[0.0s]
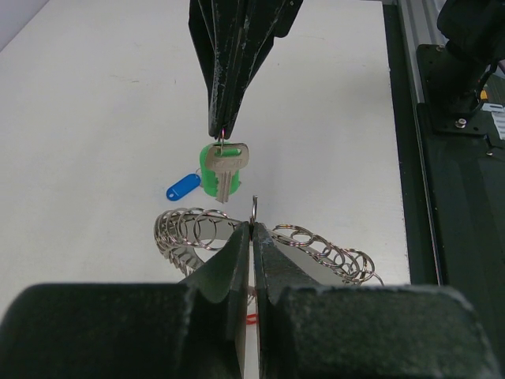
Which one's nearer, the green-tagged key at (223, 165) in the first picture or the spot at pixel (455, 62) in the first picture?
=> The green-tagged key at (223, 165) in the first picture.
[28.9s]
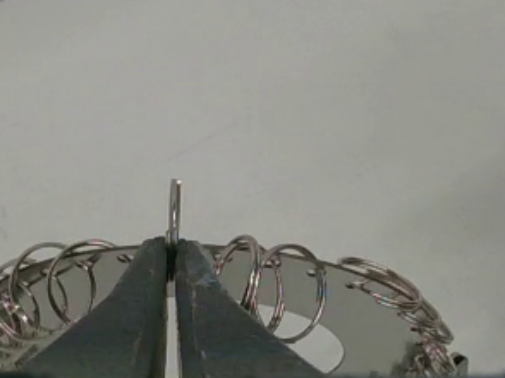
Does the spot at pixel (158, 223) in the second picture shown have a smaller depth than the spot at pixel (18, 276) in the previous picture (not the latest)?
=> No.
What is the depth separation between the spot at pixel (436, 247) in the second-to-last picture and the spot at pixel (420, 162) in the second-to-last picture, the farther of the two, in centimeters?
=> Approx. 6.5 centimetres.
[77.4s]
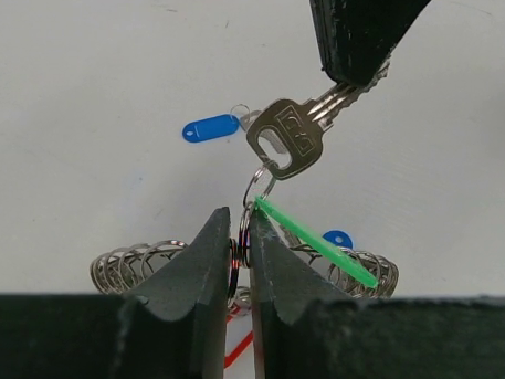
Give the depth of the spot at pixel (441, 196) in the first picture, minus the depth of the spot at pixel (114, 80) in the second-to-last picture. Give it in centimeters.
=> -14.0 centimetres.
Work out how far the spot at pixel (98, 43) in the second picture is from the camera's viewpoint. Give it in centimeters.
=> Approx. 54.4 centimetres.
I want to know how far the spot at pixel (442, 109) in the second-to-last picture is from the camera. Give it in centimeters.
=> Approx. 45.9 centimetres.
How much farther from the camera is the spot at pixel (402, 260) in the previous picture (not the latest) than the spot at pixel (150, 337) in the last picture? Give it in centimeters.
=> 36.1 centimetres.
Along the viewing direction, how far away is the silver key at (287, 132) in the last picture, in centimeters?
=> Approx. 12.6 centimetres.
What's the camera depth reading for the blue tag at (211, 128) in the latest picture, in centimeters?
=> Approx. 36.1 centimetres.
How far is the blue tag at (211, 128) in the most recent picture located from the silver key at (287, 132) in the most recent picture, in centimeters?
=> Approx. 24.2 centimetres.
